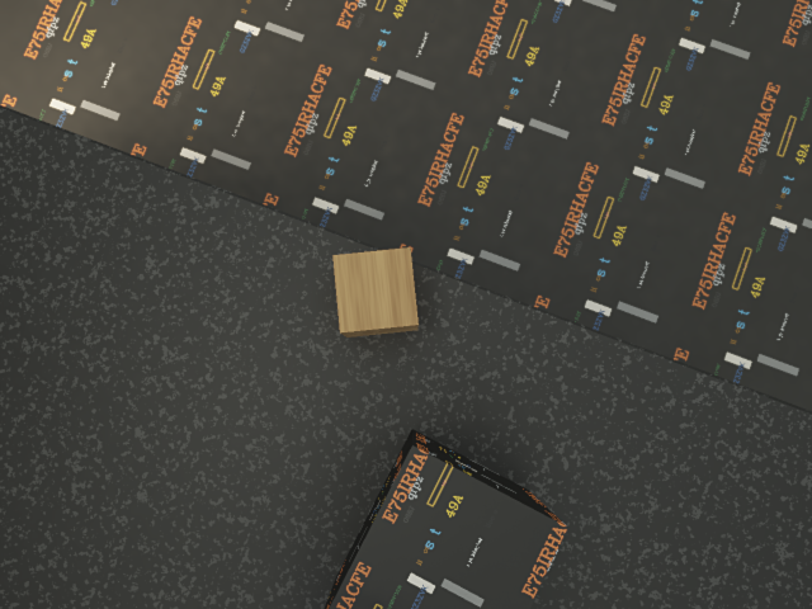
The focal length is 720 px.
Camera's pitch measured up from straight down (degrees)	6
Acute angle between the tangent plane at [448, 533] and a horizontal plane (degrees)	0
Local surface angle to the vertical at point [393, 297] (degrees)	90
